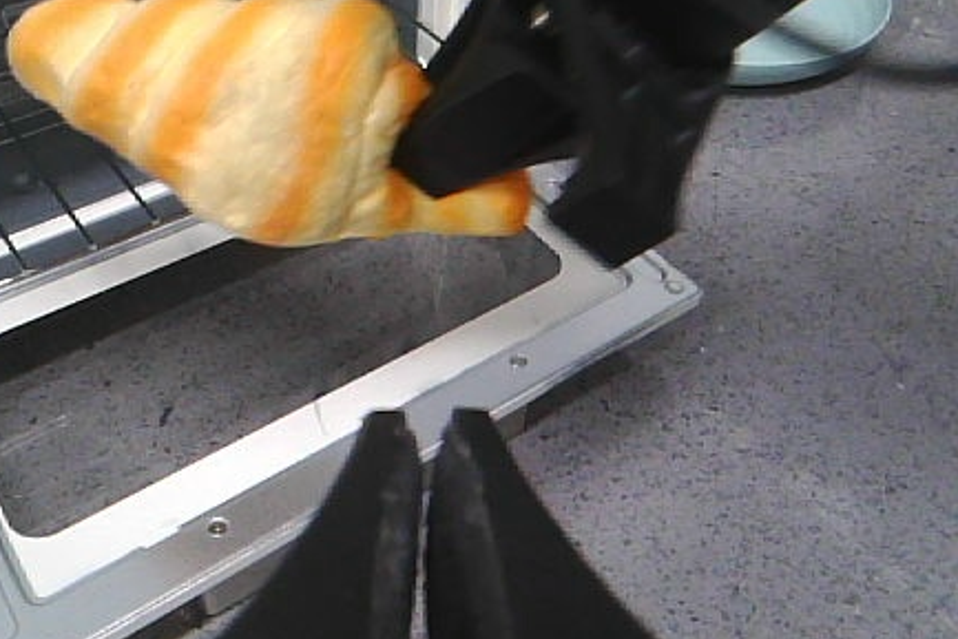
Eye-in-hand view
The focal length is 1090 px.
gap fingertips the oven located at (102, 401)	32 centimeters.
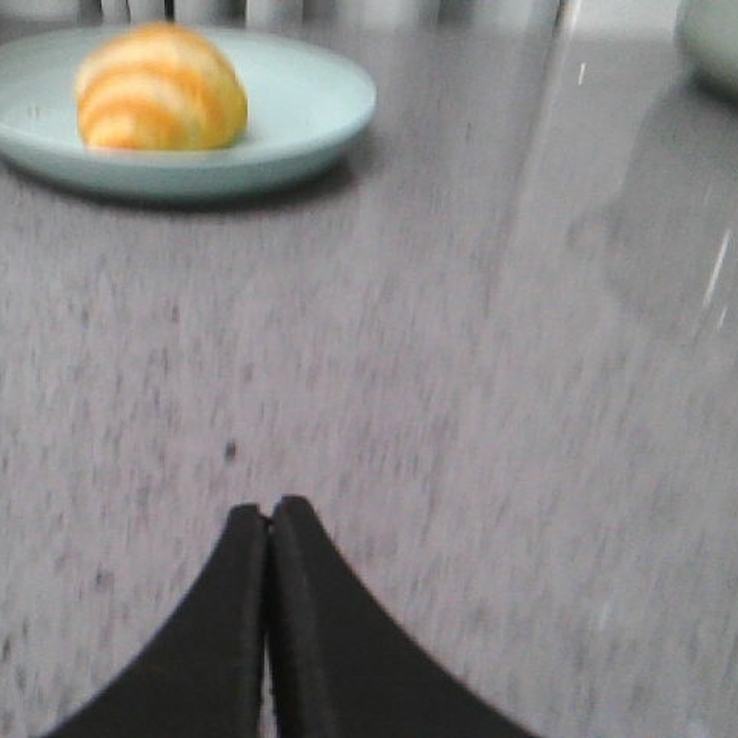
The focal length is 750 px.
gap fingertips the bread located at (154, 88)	27 centimeters.
